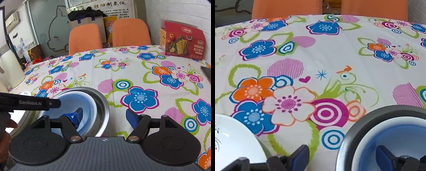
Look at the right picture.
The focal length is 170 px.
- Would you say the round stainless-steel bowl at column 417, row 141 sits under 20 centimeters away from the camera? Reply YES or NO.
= YES.
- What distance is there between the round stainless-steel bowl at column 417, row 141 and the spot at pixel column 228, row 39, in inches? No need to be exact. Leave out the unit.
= 18
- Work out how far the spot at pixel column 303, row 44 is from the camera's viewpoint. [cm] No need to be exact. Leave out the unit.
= 34
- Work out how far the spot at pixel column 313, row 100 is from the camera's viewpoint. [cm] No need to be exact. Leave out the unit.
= 23
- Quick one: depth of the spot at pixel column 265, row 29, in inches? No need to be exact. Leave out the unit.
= 16
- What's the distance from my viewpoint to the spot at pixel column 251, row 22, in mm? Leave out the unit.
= 454
